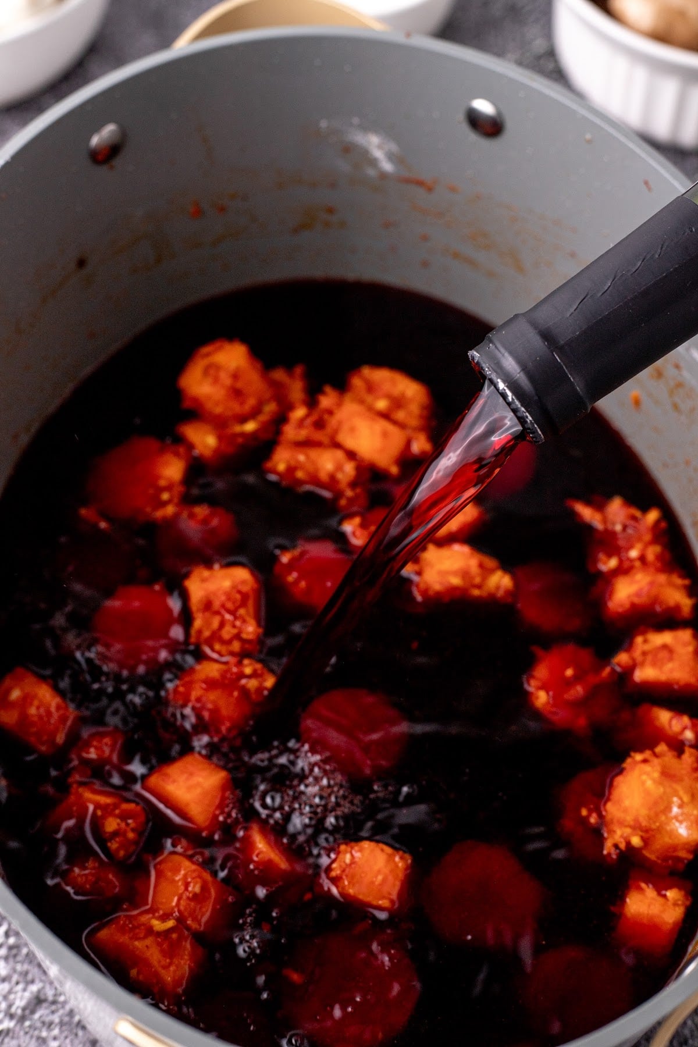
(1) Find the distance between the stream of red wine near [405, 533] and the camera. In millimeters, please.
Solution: about 383 millimeters
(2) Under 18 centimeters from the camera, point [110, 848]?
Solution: no
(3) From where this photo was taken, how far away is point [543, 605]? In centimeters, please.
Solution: about 42.5 centimeters
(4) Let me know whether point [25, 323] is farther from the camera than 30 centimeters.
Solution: yes
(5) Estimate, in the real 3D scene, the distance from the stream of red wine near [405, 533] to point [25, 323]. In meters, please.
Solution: about 0.116 meters
